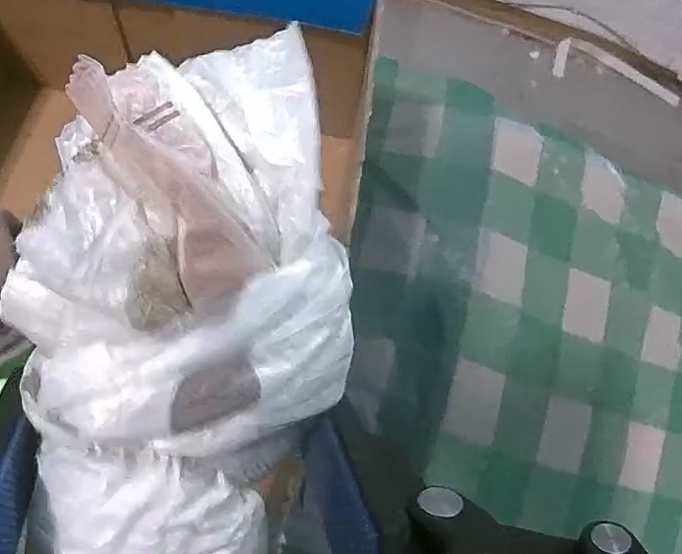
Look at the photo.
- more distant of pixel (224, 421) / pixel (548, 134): Pixel (548, 134).
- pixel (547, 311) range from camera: 12.1 in.
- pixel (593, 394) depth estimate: 11.9 in.
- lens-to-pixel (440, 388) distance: 10.9 in.
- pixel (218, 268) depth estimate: 3.5 in.
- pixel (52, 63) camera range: 11.9 in.
